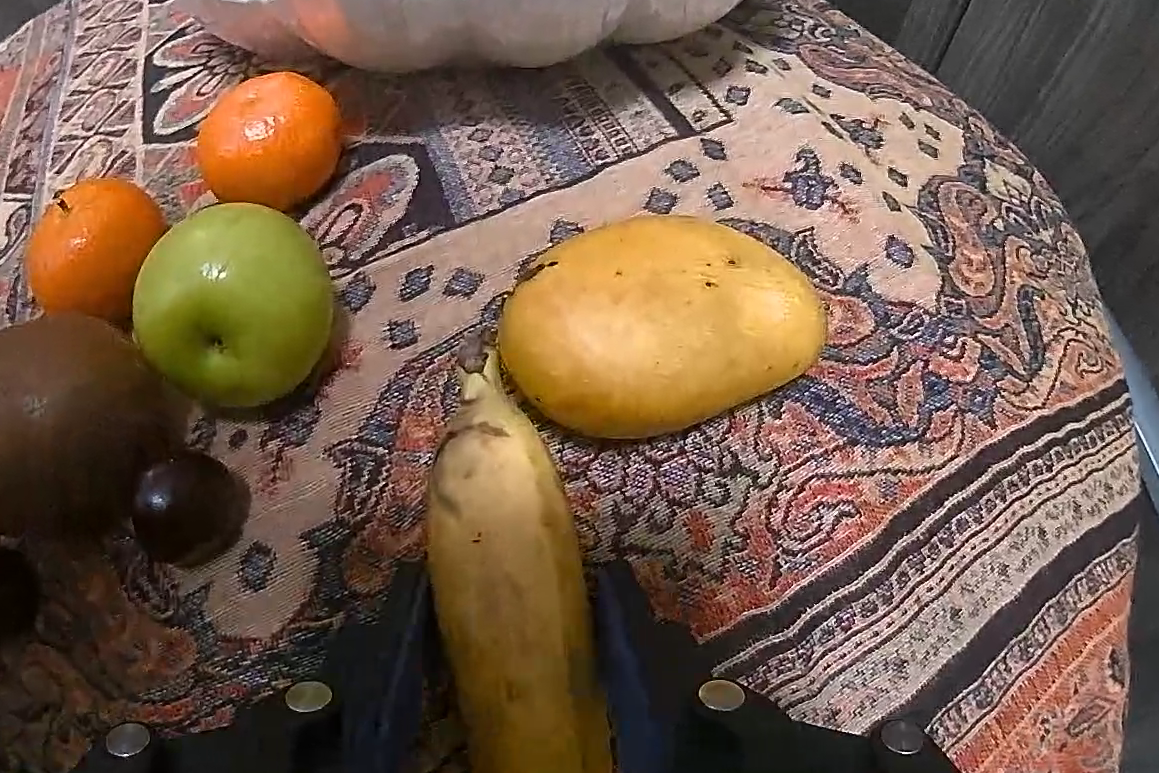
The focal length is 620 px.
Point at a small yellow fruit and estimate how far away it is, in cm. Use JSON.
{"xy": [643, 327], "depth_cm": 11.5}
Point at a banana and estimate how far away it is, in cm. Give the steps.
Position in the image: (504, 548)
Edges: (436, 613), (586, 587)
Size in pixels = √((586 - 436)² + (613 - 587)²) = 152 px
Real size ≈ 2.8 cm
Depth = focal length × real size / size in pixels = 620 × 2.8 / 152 = 11.4 cm
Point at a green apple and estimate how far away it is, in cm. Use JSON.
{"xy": [232, 290], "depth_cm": 11.6}
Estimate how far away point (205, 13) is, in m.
0.149
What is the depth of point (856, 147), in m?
0.181
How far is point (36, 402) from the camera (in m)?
0.102
